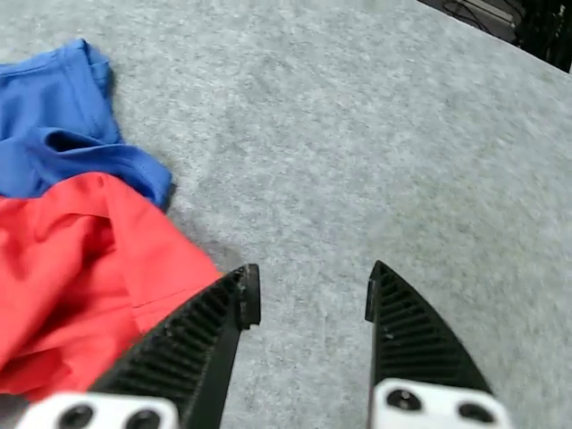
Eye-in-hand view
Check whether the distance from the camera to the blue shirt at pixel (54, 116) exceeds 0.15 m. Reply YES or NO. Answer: YES.
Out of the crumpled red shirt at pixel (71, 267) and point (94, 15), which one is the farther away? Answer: Point (94, 15).
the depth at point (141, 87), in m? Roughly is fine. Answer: 0.31 m.
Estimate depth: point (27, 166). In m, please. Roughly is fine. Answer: 0.28 m.
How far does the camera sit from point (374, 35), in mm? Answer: 325 mm.
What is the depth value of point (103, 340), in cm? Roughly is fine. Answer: 25 cm.
